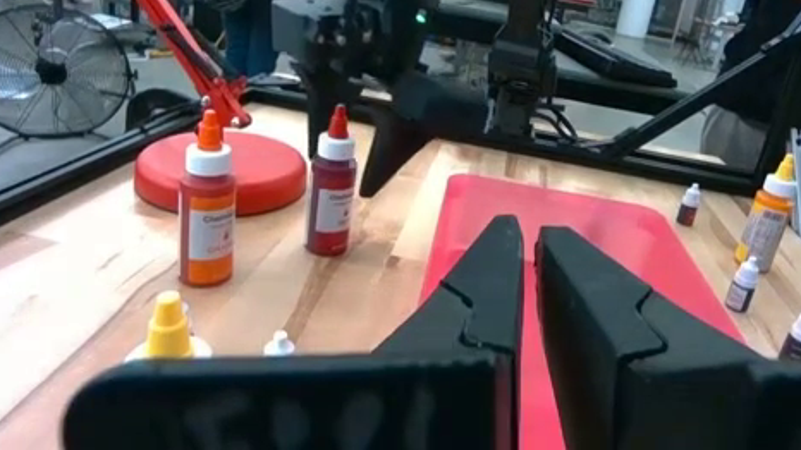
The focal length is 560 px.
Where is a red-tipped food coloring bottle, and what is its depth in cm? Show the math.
Position in the image: (332, 164)
Edges: (326, 255), (340, 105)
Size in the image = sqrt((340 - 326)**2 + (255 - 105)**2) = 151 px
Physical size ~ 11.9 cm
Distance from the camera = focal length * physical size / size in the image = 560 * 11.9 / 151 = 44.1 cm
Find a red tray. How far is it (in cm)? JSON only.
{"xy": [626, 227], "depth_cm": 49.5}
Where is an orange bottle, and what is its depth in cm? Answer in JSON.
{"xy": [207, 193], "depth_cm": 36.6}
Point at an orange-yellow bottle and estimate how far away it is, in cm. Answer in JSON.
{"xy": [772, 208], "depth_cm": 50.2}
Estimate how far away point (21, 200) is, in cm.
42.6
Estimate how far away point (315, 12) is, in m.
0.357
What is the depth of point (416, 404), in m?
0.034
